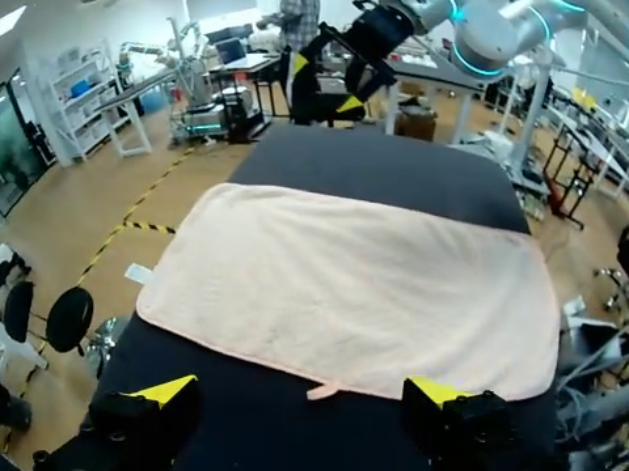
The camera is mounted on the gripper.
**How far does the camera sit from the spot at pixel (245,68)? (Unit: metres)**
roughly 1.718 m

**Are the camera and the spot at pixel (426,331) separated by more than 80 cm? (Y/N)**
N

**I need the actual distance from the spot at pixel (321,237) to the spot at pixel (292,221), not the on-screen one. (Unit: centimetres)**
roughly 6.2 cm

